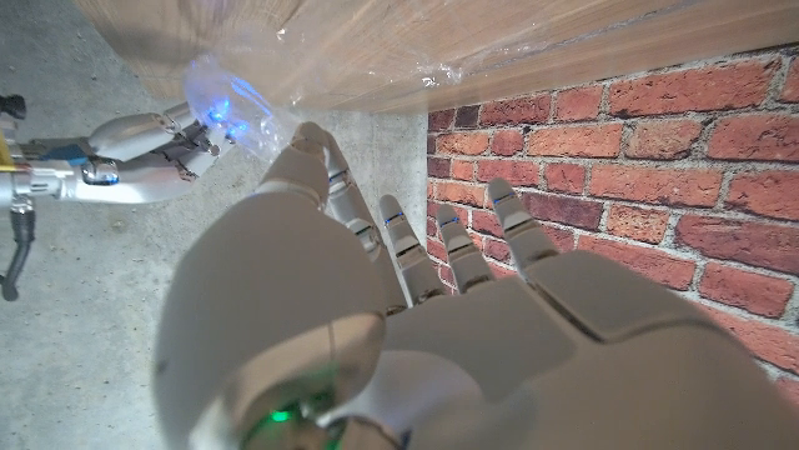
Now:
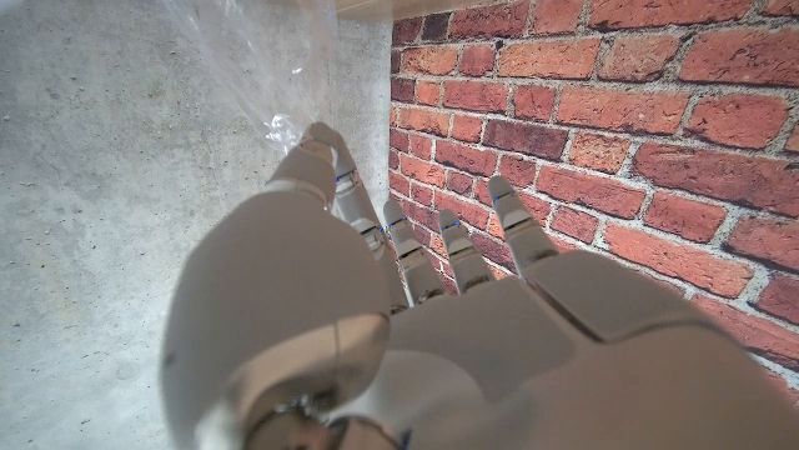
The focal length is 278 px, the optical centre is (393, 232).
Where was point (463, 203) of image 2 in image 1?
[503, 269]
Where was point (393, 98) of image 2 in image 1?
[430, 174]
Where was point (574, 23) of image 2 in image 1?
[595, 111]
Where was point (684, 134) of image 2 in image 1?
[726, 207]
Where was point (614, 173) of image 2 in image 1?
[657, 243]
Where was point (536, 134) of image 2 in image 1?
[570, 205]
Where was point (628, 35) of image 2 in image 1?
[649, 120]
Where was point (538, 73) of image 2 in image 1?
[566, 152]
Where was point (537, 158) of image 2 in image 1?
[574, 227]
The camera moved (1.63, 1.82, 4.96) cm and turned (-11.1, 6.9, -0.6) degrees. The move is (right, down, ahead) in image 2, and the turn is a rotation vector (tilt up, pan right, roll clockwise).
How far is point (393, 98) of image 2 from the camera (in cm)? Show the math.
Same point in image 1: (430, 174)
Lens distortion: small, but non-square pixels can throw off triangulation
Depth ~ 86.1 cm
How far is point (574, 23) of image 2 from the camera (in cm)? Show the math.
Same point in image 1: (595, 111)
Lens distortion: small, but non-square pixels can throw off triangulation
Depth ~ 48.7 cm
